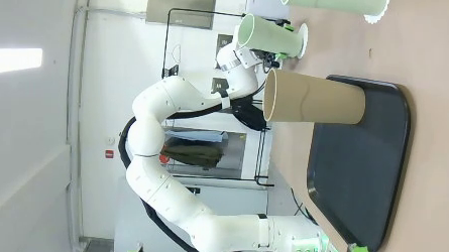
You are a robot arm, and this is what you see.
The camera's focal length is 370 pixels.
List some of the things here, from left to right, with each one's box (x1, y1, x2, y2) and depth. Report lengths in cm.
1. light green cup: [237, 14, 303, 57]; 88.6 cm
2. brown cup: [263, 70, 365, 124]; 54.3 cm

